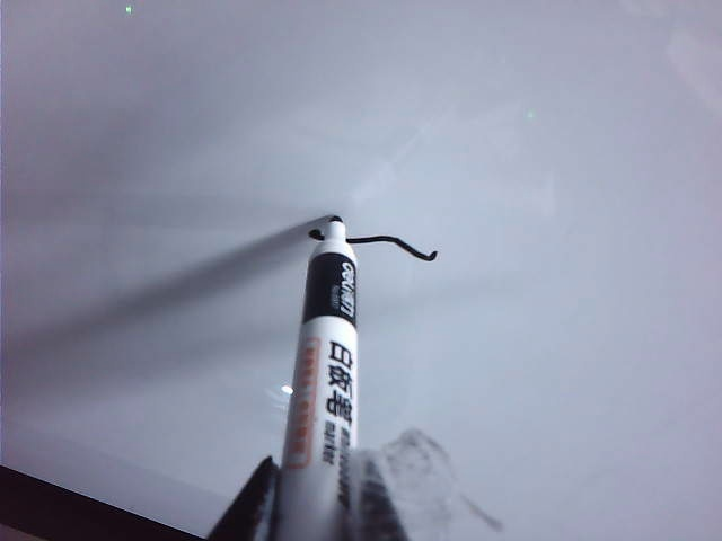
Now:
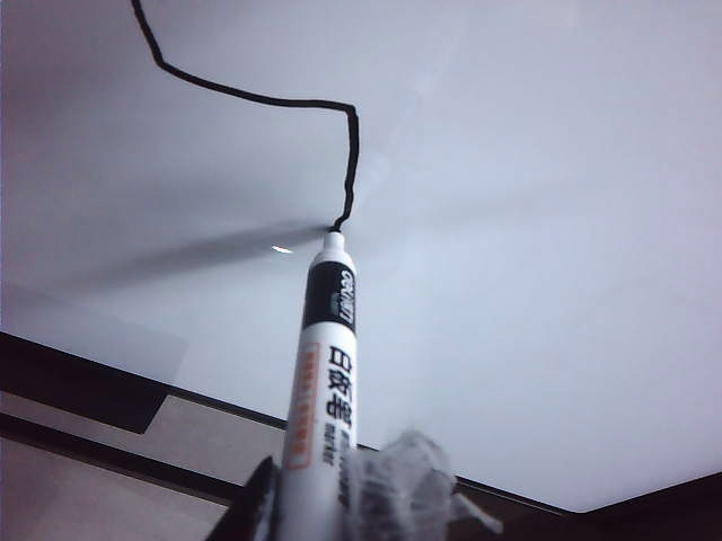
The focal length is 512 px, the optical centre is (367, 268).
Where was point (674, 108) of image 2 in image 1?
[609, 372]
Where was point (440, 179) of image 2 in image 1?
[466, 399]
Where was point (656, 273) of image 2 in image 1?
[619, 464]
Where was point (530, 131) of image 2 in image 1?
[524, 377]
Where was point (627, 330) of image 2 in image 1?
[607, 504]
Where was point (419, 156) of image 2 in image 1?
[452, 385]
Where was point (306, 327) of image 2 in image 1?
on the gripper
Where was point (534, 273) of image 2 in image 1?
[534, 460]
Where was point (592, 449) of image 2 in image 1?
out of view
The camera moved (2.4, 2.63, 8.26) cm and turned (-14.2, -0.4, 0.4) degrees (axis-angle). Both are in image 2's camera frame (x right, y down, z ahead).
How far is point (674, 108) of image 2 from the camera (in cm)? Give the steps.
Match in image 1: (609, 372)
Lens distortion: small
Corrected for the turn = (609, 372) rotated by (14.2, 0.4, -0.4) degrees = (609, 242)
Disparity in y = 242 - 108 = 134 px
Pixels from centre = 242 - 268 = -26 px
Depth = (focal length * move down - pixels from centre * move ahead) / disparity = (512 * 2.63 - (-26) * 8.26) / 134 = (1346.56 - (-214.76)) / 134 = 1561.32 / 134 = 11.7 cm
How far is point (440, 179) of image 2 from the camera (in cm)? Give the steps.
Match in image 1: (466, 399)
Lens distortion: small
Corrected for the turn = (466, 399) rotated by (14.2, 0.4, -0.4) degrees = (467, 269)
Disparity in y = 269 - 179 = 90 px
Pixels from centre = 269 - 268 = 1 px
Depth = (focal length * move down - pixels from centre * move ahead) / disparity = (512 * 2.63 - 1 * 8.26) / 90 = (1346.56 - 8.26) / 90 = 1338.3 / 90 = 14.9 cm
